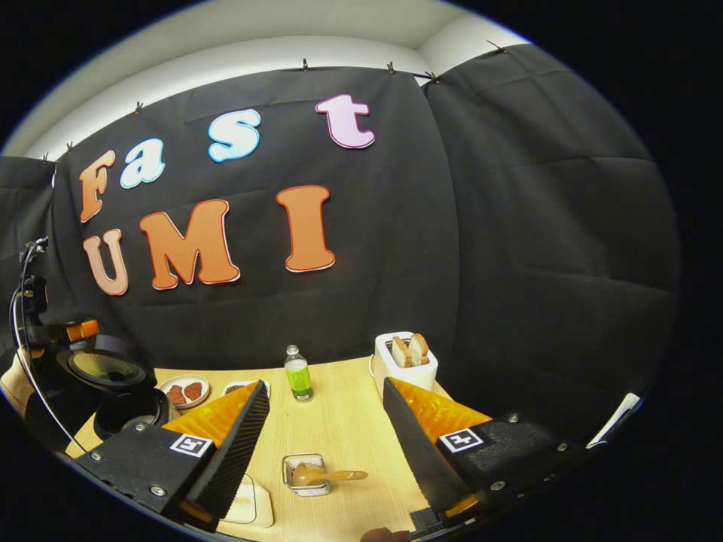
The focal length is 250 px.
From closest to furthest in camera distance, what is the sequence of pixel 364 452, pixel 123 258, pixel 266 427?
pixel 364 452
pixel 266 427
pixel 123 258

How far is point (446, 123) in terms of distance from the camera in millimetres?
776

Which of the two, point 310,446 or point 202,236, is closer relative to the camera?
point 310,446

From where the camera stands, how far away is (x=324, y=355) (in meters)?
0.858

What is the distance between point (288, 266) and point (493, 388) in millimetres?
929

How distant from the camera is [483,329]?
0.797 metres

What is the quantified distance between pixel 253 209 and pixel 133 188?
53.7 centimetres

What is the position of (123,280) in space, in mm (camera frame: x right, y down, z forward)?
(-936, 36, 597)

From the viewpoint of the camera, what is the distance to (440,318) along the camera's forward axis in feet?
3.086

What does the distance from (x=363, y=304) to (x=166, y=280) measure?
28.96 inches

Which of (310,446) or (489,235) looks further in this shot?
(489,235)

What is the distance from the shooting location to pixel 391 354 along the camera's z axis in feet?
1.839

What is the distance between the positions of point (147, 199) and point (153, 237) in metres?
0.171

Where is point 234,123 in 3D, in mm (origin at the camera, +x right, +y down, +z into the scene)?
(-419, -612, 611)

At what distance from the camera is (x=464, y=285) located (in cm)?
87.6

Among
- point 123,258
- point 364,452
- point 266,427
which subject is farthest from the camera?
point 123,258

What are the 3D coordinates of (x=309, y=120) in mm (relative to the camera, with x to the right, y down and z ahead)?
(-157, -611, 679)

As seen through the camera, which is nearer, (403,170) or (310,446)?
(310,446)

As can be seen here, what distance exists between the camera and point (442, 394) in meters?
0.542

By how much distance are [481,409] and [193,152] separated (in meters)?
1.579

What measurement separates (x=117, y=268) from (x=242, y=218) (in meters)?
0.612

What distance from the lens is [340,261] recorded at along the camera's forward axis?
31.53 inches

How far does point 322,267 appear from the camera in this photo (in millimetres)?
790
